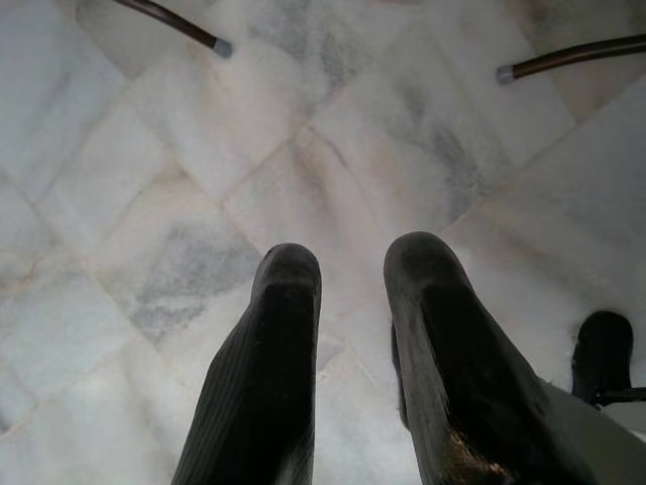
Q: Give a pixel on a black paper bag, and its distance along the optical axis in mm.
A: I don't see any black paper bag in this image.
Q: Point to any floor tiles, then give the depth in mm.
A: (152, 152), 710mm
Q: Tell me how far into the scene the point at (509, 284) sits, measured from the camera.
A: Depth: 628mm.
